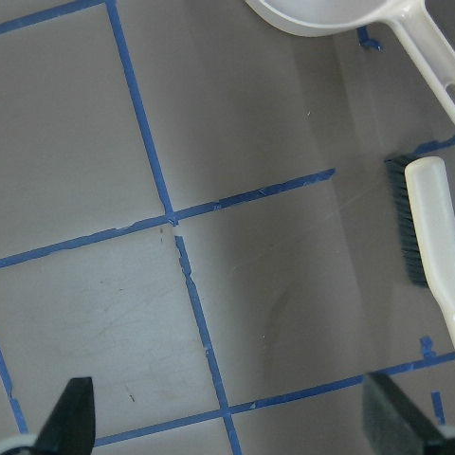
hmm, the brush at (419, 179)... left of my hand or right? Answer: right
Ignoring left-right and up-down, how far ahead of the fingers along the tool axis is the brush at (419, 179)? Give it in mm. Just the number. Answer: 270
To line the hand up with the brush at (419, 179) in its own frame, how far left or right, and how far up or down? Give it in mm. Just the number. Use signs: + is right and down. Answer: [203, -75]
